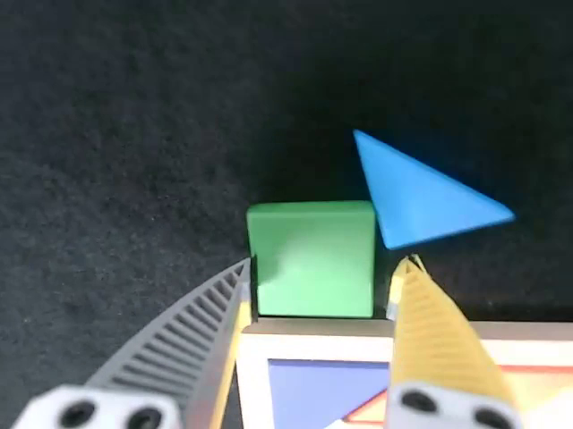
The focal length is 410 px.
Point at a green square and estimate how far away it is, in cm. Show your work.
Position in the image: (312, 259)
Opposite edges: (256, 259), (373, 259)
Apparent size = 373 − 256 = 117 px
True size ≈ 3.3 cm
Distance from the camera = focal length × true size ÷ apparent size = 410 × 3.3 ÷ 117 = 11.6 cm
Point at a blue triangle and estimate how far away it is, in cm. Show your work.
Position in the image: (421, 197)
Opposite edges: (396, 247), (436, 169)
Apparent size = √((436 − 396)² + (247 − 169)²) = 88 px
True size ≈ 2.4 cm
Distance from the camera = focal length × true size ÷ apparent size = 410 × 2.4 ÷ 88 = 11.2 cm
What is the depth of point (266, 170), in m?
0.118
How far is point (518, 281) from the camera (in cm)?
12.4
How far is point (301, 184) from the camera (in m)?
0.119
